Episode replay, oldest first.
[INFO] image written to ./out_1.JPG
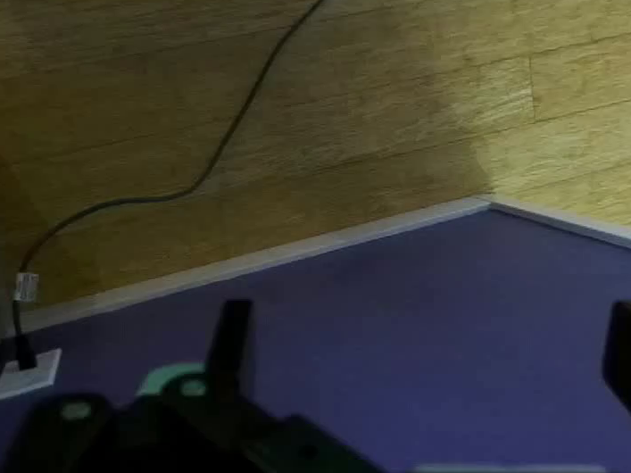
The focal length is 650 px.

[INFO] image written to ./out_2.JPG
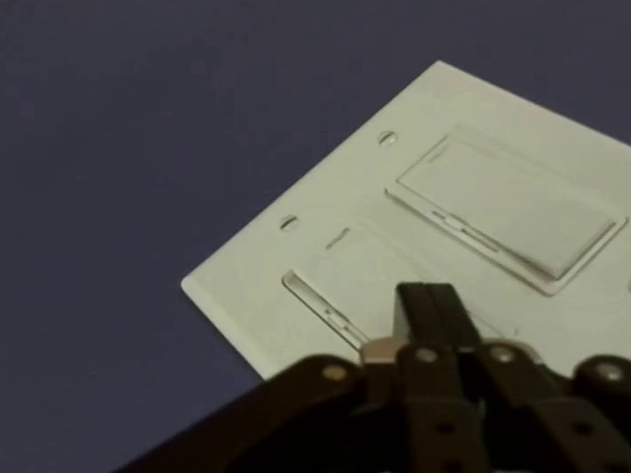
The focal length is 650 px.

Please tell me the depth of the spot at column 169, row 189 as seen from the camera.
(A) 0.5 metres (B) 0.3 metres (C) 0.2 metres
(B)

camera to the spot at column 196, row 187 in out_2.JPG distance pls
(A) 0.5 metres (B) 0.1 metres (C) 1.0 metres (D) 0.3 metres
(D)

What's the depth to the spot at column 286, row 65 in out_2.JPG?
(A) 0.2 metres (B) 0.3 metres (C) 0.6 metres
(B)

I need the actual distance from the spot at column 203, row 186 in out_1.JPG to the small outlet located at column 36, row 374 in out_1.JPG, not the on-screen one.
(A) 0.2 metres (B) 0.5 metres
(B)

